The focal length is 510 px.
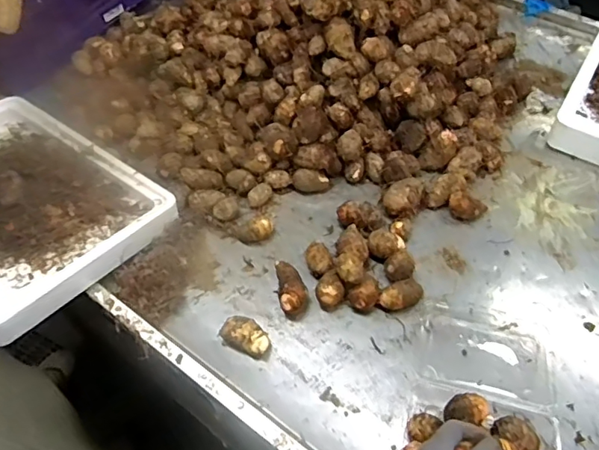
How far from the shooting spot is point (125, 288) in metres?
0.75

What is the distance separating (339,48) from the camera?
851 mm

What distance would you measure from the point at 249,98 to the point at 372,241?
1.175ft

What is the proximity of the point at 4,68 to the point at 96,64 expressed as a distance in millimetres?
164

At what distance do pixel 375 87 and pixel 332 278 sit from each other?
348 millimetres

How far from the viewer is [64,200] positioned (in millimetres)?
814

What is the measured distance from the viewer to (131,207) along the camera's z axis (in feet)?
2.73

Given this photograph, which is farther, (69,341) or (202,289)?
(69,341)

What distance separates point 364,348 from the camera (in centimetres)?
69.3

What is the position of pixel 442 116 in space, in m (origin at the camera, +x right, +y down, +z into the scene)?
(0.259, -0.196, 0.894)

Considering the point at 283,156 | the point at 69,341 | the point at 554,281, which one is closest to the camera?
the point at 554,281

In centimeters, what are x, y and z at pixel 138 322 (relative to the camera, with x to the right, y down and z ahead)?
(-21.3, 12.9, 70.9)

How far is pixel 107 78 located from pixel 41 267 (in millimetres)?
441

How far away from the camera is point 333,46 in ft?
2.80

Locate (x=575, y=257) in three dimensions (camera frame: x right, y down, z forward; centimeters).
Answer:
(42.4, 5.0, 75.2)

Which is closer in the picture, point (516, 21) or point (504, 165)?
point (504, 165)

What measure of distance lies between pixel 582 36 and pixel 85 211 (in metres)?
1.08

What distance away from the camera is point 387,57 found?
2.847 feet

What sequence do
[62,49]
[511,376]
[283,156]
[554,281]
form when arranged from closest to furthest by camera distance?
[511,376] → [554,281] → [283,156] → [62,49]

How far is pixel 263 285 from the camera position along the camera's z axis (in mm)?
762

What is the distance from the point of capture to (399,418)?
2.089ft

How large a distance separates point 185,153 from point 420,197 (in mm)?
414
